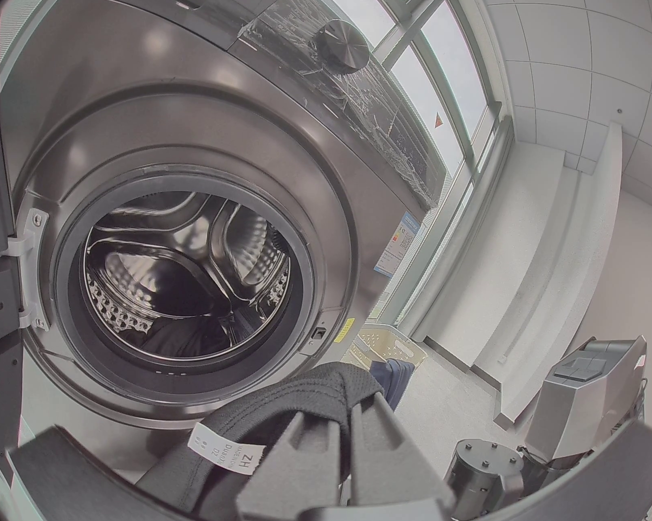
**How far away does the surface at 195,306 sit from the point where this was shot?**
0.50 m

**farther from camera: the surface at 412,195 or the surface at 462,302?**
the surface at 462,302

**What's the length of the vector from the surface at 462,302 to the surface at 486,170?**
1.46 m

